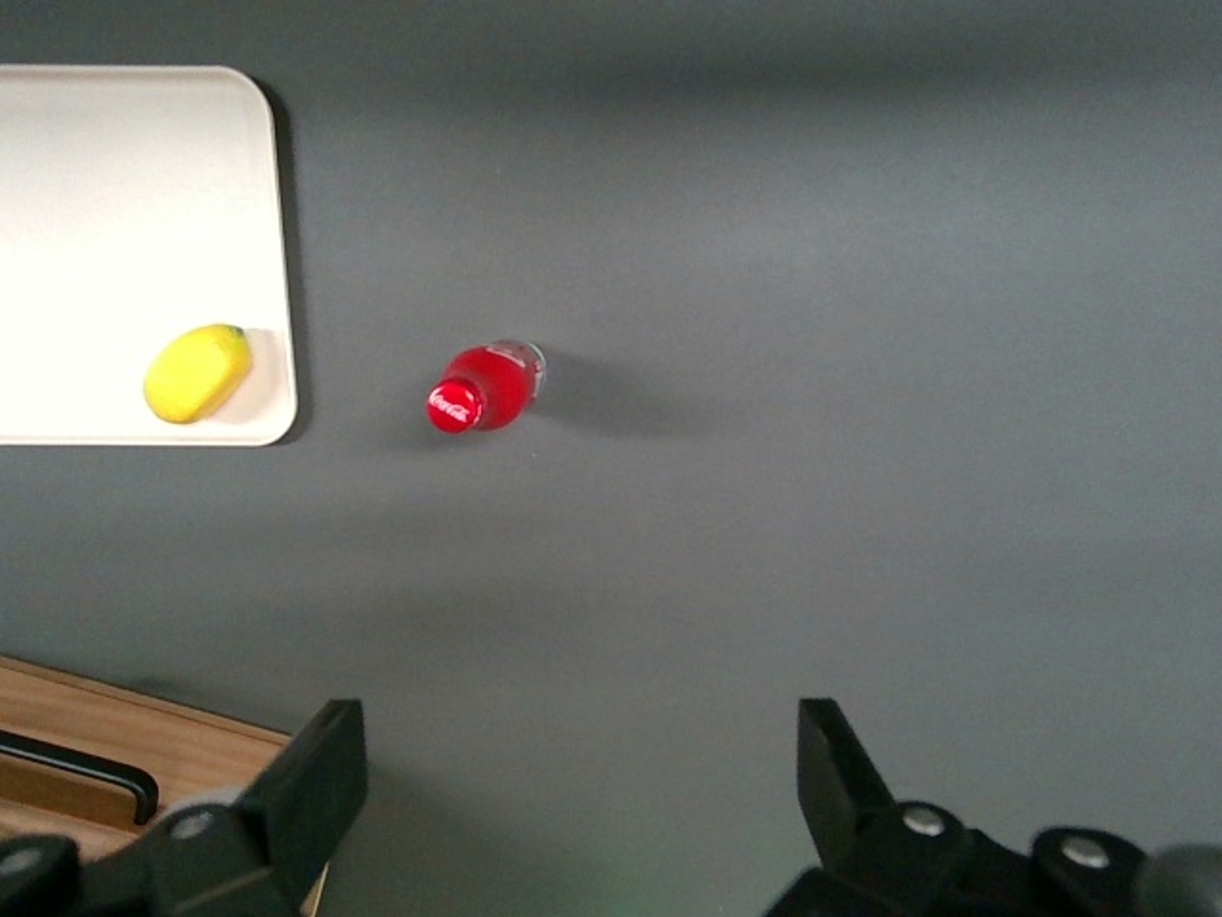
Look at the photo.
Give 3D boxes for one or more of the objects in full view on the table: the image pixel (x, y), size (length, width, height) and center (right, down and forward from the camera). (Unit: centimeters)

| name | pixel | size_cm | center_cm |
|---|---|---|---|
| red bottle | [485, 386] | [4.4, 4.3, 18.5] | [-6.6, -5.0, 46.1] |

